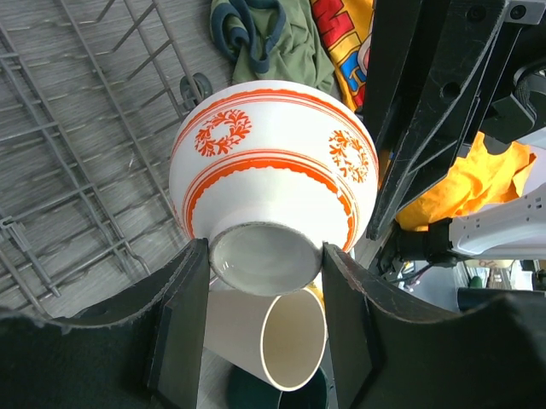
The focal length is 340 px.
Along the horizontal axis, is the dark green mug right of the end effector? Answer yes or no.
no
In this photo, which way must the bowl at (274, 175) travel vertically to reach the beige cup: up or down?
down
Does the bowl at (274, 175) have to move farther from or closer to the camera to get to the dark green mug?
farther
